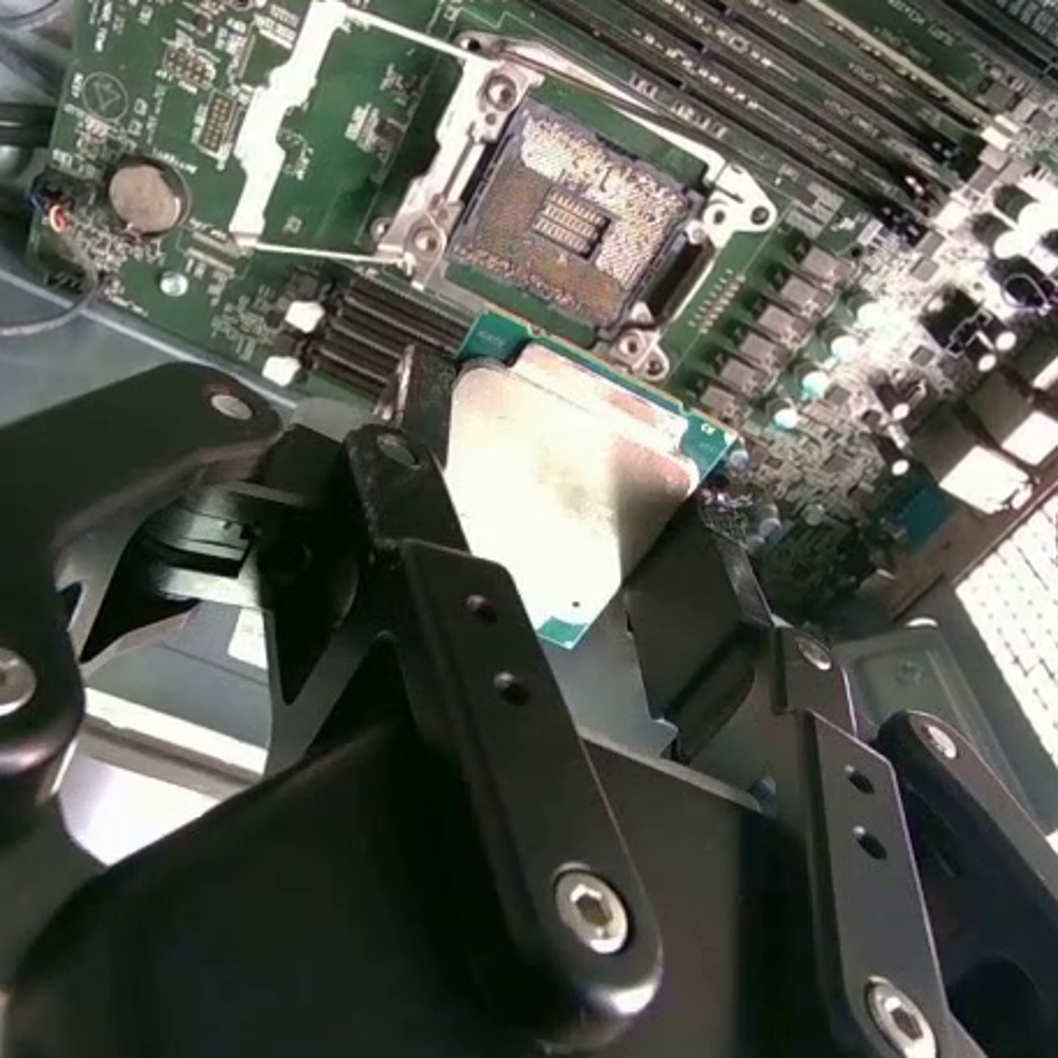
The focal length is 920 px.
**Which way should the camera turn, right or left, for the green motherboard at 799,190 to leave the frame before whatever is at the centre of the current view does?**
left

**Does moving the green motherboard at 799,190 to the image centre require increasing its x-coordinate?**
no

